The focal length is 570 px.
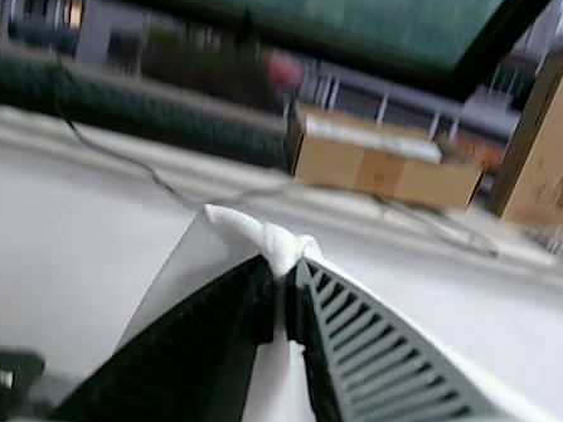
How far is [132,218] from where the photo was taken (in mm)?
563

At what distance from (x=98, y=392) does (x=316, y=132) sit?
0.47m

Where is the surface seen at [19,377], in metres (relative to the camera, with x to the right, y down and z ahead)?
(-0.249, 0.158, 0.562)

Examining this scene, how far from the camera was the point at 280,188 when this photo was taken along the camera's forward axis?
0.55m

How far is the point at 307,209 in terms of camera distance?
21.66 inches

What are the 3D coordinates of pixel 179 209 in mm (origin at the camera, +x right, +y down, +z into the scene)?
(-99, -1, 558)

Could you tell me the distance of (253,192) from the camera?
1.784ft

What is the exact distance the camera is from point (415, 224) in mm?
554

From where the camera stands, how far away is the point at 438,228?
56.1 centimetres

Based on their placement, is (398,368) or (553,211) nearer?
(398,368)

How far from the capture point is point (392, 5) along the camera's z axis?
2.463 feet

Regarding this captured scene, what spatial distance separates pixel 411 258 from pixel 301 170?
144 millimetres

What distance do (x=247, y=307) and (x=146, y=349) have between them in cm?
2.2

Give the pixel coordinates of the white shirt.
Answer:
(266, 242)

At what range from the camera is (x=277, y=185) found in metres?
0.55

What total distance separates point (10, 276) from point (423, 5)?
594 mm

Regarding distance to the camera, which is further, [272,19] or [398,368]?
[272,19]
